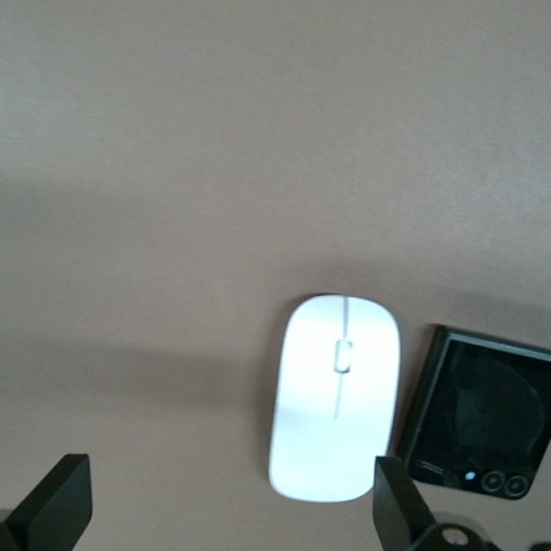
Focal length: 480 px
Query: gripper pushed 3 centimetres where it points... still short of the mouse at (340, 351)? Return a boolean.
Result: True
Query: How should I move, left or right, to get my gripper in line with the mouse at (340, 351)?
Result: Right.
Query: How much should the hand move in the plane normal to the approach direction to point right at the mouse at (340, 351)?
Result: Right by 4.7 centimetres, up by 3.3 centimetres.
